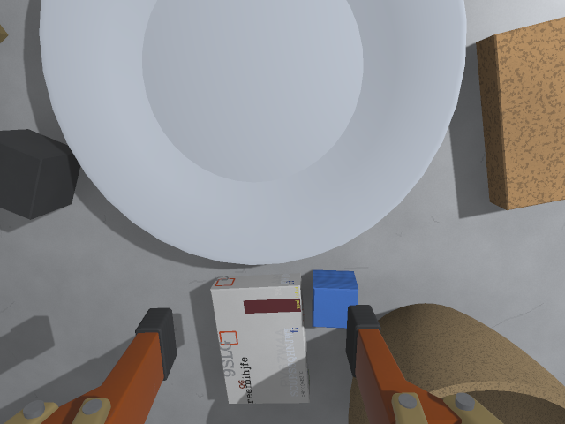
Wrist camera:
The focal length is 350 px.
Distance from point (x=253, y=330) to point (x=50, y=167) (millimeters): 166
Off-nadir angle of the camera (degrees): 16
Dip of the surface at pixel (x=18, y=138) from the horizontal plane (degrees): 90
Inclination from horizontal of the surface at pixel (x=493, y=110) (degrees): 90
